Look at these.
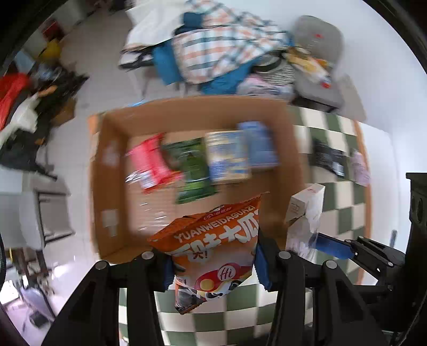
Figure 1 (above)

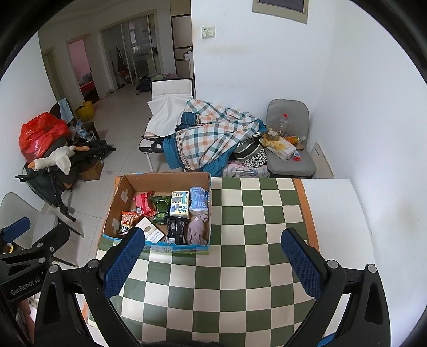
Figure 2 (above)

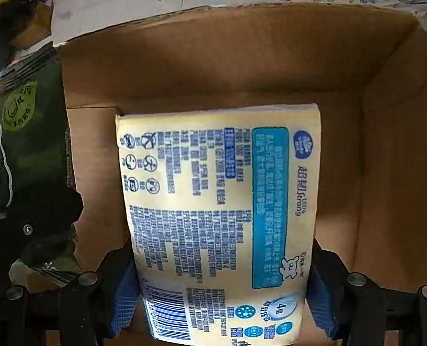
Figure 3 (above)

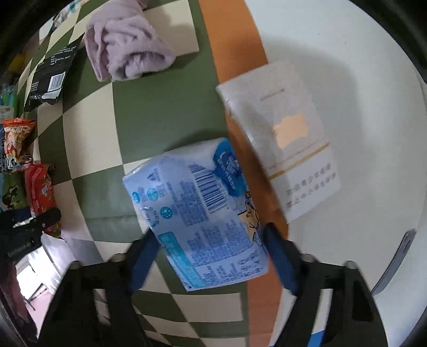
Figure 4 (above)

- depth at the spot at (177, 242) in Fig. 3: 3.4 inches
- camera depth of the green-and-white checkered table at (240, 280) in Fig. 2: 17.3 inches
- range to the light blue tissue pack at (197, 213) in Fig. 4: 3.2 inches
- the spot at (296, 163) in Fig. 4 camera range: 4.2 inches
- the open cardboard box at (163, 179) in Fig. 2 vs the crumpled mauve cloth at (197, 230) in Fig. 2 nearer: the crumpled mauve cloth
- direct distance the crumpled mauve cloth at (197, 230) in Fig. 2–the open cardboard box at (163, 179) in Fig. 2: 8.9 inches
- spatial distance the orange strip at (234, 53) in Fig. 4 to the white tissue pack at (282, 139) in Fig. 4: 2.8 inches
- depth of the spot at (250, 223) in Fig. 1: 3.6 inches
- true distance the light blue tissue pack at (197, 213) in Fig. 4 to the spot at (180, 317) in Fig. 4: 7.9 inches
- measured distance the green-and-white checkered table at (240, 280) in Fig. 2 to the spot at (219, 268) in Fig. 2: 3.1 inches
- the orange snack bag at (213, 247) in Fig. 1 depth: 3.3 inches
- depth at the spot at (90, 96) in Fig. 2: 130.1 inches
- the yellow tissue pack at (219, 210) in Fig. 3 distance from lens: 3.2 inches
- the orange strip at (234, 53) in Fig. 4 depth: 3.5 inches
